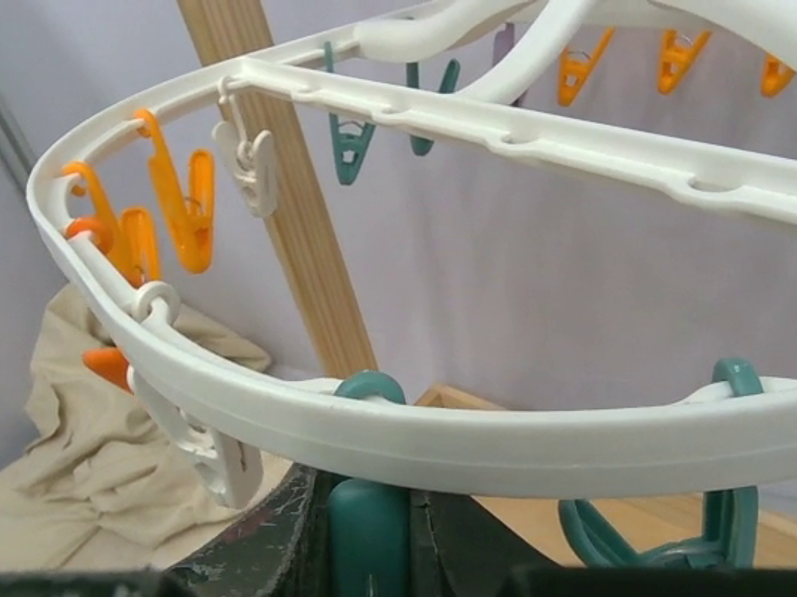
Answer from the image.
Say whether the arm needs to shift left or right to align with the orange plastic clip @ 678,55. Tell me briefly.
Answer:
To reach the orange plastic clip @ 678,55, the hand has to go right.
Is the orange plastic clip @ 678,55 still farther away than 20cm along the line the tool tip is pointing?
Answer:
Yes.
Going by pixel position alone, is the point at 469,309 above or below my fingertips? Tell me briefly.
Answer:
In the 2D image, the point at 469,309 is above the fingertips.
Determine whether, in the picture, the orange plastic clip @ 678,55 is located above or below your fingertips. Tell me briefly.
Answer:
The orange plastic clip @ 678,55 appears above the fingertips in the picture.
